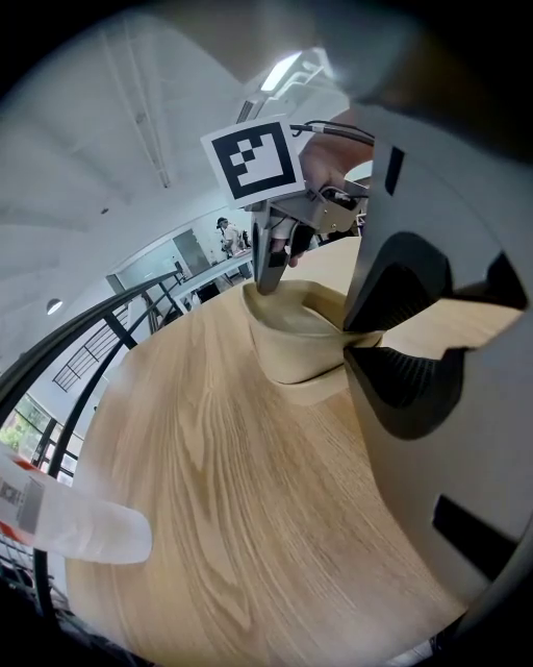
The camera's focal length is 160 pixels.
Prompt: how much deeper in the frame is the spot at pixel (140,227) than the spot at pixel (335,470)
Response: 289.5 centimetres.

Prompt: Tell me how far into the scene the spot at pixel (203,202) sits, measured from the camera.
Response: 332.6 centimetres.

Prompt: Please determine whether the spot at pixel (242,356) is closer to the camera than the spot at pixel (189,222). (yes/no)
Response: Yes.

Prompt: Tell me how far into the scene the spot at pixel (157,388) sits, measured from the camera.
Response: 25.2 centimetres.

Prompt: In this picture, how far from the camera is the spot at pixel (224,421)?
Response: 15.8 centimetres.

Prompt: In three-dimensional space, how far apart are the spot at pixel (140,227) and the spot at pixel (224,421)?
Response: 538.2 centimetres.

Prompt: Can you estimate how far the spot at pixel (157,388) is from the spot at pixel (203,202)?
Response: 513.6 centimetres.

